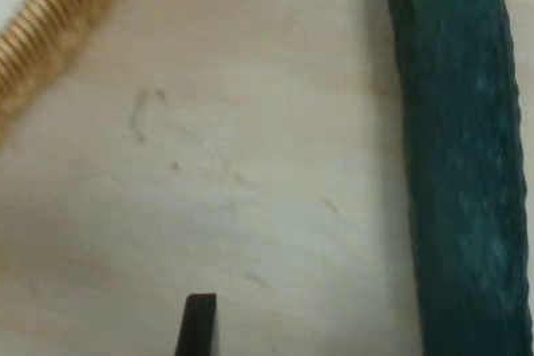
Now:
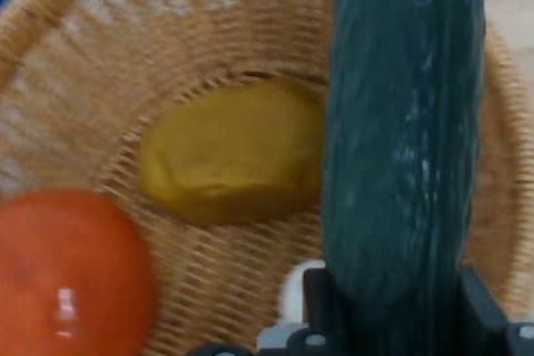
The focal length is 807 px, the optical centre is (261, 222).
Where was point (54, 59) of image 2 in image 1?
out of view
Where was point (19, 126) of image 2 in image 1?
out of view
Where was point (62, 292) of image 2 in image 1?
out of view
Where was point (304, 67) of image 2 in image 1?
out of view
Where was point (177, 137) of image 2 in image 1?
out of view
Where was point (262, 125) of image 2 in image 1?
out of view
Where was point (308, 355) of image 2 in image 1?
on the gripper
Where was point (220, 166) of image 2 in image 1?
out of view
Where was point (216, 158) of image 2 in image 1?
out of view
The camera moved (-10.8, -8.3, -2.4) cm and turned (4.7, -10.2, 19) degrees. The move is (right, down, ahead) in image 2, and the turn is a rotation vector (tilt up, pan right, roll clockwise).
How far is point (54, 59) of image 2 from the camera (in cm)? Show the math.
In image 1: out of view, so can't triangulate
Depth by eye ~ 38.1 cm
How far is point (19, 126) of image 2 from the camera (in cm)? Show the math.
In image 1: out of view, so can't triangulate
Depth by eye ~ 38.5 cm
